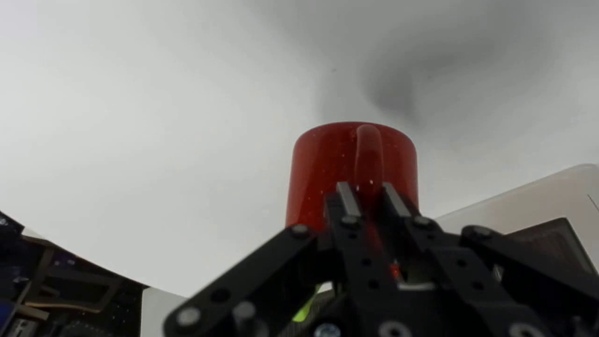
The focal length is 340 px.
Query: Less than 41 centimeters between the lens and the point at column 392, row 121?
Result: yep
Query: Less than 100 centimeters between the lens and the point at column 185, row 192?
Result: yep
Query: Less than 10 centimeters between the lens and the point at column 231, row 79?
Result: nope
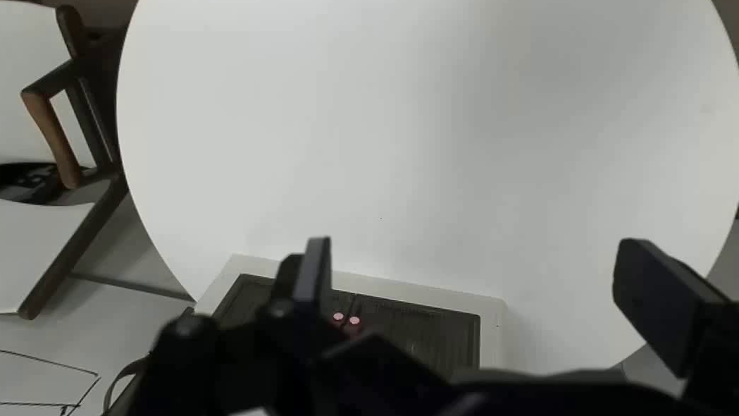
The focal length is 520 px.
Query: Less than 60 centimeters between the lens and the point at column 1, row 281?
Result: nope
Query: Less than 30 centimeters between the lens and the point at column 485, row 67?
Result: nope
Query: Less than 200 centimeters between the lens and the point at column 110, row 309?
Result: yep
